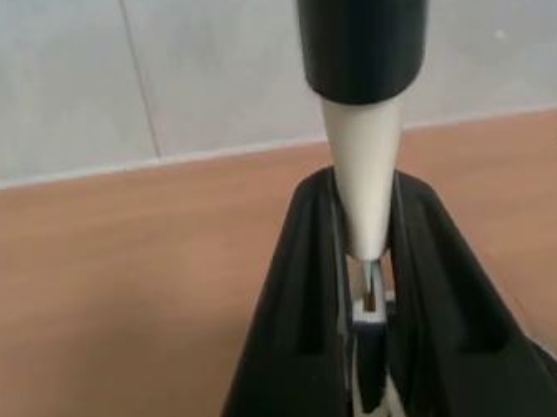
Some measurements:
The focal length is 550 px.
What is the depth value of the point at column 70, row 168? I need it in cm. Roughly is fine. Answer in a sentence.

It's 66 centimetres away.

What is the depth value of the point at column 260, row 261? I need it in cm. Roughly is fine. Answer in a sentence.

It's 52 centimetres away.

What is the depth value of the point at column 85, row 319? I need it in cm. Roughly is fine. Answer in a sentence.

It's 47 centimetres away.

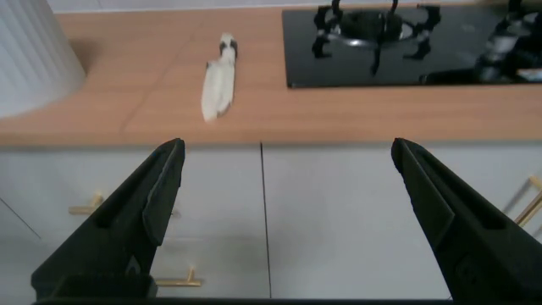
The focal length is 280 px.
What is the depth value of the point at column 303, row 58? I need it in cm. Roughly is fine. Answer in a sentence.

It's 42 centimetres away.

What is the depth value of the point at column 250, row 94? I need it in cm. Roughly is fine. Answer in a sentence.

It's 36 centimetres away.

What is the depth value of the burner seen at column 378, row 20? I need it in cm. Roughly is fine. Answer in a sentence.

It's 50 centimetres away.

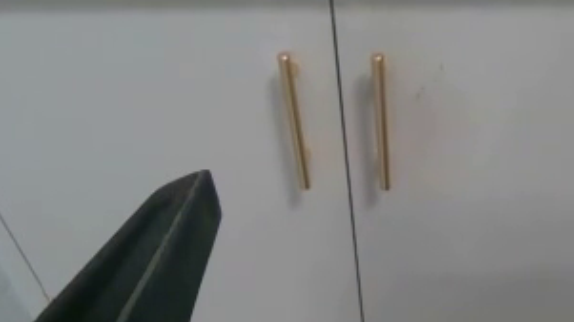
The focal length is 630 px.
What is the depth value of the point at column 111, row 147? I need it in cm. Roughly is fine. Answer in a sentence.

It's 67 centimetres away.

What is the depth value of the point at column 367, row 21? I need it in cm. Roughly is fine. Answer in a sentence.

It's 54 centimetres away.

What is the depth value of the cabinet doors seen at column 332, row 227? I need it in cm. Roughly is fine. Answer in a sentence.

It's 70 centimetres away.

